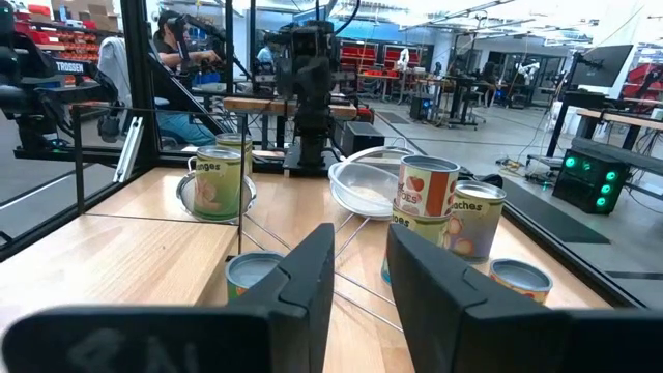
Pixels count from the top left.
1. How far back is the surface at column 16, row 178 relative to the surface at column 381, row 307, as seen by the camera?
2.30 m
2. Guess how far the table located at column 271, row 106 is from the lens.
2.03 m
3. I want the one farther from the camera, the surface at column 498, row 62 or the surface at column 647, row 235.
the surface at column 498, row 62
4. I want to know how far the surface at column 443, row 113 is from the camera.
5.41 m
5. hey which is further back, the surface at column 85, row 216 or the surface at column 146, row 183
the surface at column 146, row 183
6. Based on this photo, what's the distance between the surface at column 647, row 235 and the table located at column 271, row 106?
3.32 m
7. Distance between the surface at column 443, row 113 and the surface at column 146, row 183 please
5.36 m
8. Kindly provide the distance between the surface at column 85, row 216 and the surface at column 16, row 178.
3.15 m
